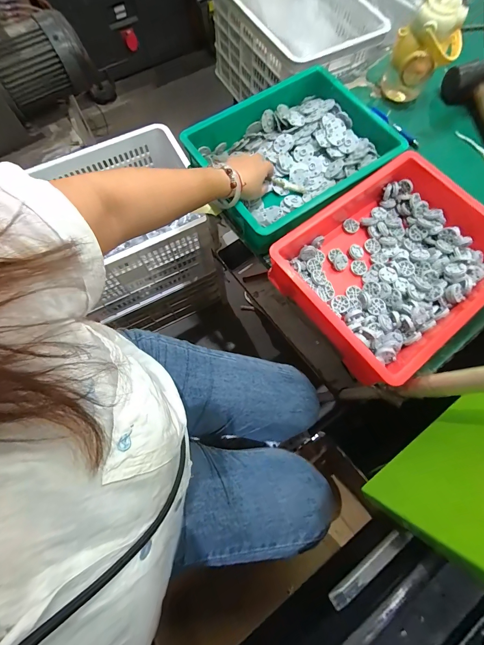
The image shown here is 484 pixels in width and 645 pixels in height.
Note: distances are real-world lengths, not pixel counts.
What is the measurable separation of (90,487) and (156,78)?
2560 millimetres

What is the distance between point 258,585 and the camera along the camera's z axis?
0.76 meters

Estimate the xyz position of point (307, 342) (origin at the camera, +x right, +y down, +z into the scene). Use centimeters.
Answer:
(17.3, 5.0, 77.7)

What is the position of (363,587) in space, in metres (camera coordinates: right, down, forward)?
(0.132, 0.287, 0.334)

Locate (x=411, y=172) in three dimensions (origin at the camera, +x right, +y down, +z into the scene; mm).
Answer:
(318, -284, 537)

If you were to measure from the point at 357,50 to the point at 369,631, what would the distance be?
1345mm

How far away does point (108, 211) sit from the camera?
31.2cm

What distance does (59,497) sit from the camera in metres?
0.16

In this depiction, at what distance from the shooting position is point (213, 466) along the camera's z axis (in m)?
0.49

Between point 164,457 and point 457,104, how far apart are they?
0.97 meters

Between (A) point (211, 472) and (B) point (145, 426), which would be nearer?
(B) point (145, 426)

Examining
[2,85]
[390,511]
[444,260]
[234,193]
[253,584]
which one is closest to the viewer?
[390,511]

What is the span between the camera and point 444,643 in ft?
1.25

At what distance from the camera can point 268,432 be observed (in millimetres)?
518

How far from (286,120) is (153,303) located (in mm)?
686

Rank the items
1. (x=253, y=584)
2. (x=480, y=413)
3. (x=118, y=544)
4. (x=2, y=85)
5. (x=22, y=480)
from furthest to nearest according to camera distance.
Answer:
(x=2, y=85)
(x=253, y=584)
(x=480, y=413)
(x=118, y=544)
(x=22, y=480)

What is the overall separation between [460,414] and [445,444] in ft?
0.23

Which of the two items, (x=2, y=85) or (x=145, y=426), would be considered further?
(x=2, y=85)

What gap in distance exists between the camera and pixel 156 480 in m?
0.23

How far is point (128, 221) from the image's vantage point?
336mm

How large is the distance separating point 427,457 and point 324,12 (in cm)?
145.5

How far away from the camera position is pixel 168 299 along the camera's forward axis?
3.428 ft
